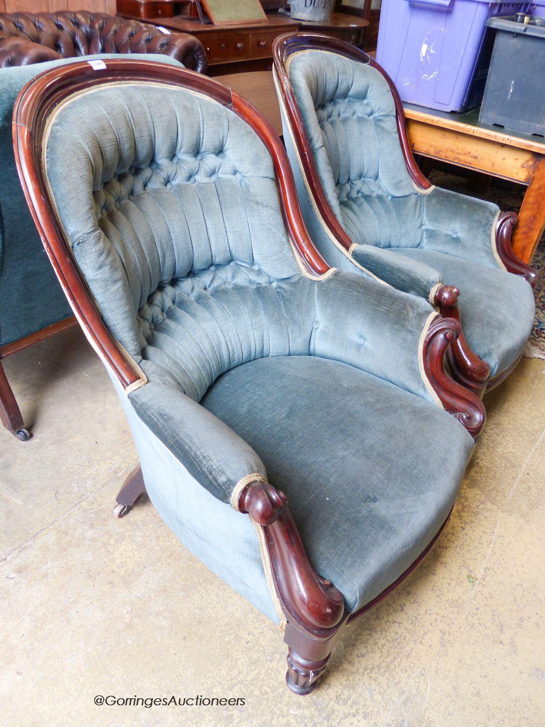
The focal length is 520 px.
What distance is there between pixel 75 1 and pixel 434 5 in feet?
8.23

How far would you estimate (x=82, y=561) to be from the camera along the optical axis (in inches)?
48.8

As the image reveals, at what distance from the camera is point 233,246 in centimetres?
123

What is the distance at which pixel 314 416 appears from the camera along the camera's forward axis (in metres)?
1.06

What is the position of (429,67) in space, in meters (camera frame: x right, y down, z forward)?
(0.55, -1.03, 1.80)

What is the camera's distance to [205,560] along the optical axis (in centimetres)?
98

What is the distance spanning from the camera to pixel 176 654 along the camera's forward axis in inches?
42.6

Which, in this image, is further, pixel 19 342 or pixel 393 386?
pixel 19 342

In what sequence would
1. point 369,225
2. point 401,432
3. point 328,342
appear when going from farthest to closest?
point 369,225 > point 328,342 > point 401,432

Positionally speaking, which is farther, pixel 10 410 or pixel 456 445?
pixel 10 410

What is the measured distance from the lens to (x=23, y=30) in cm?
272

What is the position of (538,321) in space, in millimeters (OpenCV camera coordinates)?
(1131, -180, 2199)

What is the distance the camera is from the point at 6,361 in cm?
183

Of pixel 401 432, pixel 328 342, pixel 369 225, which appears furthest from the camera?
pixel 369 225

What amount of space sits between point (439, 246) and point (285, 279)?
80 cm

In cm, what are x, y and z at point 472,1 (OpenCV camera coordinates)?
(61, -111, 159)

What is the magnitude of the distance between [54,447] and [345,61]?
4.93ft

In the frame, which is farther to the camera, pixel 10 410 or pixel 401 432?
pixel 10 410

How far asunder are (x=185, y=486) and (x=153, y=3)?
318cm

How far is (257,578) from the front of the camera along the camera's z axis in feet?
2.74

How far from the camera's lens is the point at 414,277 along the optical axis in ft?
4.34

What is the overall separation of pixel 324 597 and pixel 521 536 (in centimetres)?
85

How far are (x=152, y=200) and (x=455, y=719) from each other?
1208 millimetres
